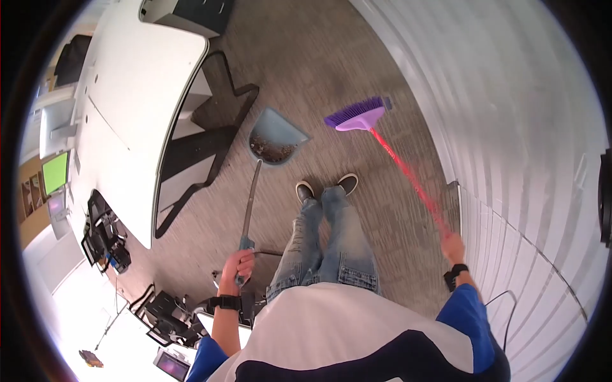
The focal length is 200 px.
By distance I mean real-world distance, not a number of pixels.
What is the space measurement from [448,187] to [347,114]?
34.03 inches

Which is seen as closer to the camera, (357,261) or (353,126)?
(357,261)

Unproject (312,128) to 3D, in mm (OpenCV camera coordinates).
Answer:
(-22, -416, 1124)

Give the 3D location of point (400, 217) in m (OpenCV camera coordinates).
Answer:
(0.586, 0.132, 1.263)

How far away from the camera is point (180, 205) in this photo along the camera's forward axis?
952 mm

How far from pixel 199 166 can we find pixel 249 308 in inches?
39.97

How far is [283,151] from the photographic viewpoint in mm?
942

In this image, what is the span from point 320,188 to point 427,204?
30.00 inches

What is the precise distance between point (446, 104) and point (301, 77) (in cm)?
84.1

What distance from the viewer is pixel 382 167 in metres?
1.156

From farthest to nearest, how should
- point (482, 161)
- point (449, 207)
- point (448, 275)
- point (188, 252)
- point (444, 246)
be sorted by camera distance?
point (188, 252)
point (449, 207)
point (482, 161)
point (444, 246)
point (448, 275)

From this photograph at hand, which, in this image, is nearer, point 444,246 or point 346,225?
point 444,246

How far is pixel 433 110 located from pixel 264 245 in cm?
151.1

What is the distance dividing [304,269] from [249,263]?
17.3 centimetres

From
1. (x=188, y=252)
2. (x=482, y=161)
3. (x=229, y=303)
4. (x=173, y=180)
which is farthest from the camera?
(x=188, y=252)

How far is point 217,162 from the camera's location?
1.232m

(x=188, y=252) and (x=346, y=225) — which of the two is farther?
(x=188, y=252)

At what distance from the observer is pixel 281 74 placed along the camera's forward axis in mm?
1020

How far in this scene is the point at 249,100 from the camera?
107.1cm

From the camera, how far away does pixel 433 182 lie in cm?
114.9

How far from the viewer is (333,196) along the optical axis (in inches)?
40.98

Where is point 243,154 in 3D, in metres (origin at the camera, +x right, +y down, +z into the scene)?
(-0.479, -0.290, 1.218)

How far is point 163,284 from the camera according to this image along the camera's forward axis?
2.157 meters
